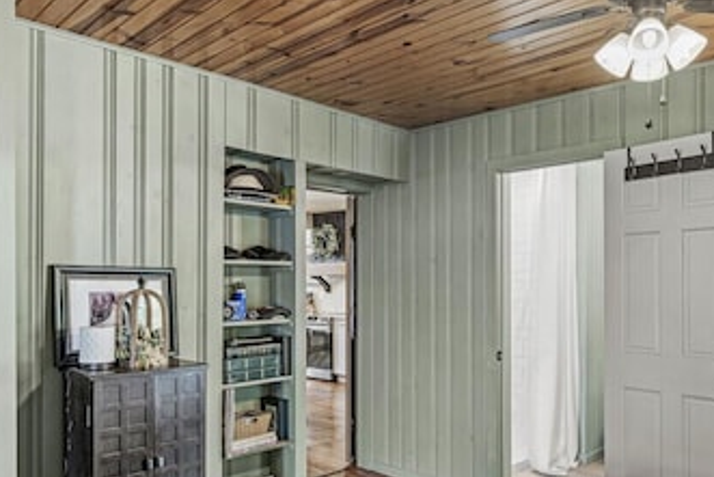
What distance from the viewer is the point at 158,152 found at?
3332 mm

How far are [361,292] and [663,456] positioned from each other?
254 cm

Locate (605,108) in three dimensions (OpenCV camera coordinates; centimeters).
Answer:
(145, -74, 351)

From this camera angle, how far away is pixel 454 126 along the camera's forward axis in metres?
4.32

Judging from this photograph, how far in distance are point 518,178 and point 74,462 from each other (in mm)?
3624

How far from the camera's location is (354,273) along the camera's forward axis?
4968mm

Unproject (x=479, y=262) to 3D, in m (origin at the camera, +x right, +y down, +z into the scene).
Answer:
(0.84, 0.17, 4.10)

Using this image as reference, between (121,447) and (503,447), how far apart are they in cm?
238

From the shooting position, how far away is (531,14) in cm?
262

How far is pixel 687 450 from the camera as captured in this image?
9.66 feet

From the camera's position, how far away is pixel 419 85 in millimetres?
3619

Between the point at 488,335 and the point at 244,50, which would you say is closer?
the point at 244,50

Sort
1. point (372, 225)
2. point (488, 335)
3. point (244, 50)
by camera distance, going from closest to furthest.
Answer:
point (244, 50) → point (488, 335) → point (372, 225)

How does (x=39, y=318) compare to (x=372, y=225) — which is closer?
(x=39, y=318)

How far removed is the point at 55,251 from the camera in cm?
297

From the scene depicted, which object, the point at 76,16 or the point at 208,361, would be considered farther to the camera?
the point at 208,361

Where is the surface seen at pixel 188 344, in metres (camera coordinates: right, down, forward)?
(-0.87, 0.57, 3.34)

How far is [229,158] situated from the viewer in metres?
3.83

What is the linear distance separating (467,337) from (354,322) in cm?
111

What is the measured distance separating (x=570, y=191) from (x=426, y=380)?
202 cm

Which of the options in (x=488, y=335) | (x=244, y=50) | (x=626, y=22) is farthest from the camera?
(x=488, y=335)

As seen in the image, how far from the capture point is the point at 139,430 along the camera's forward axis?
2.64 m

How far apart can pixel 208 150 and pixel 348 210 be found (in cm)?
174
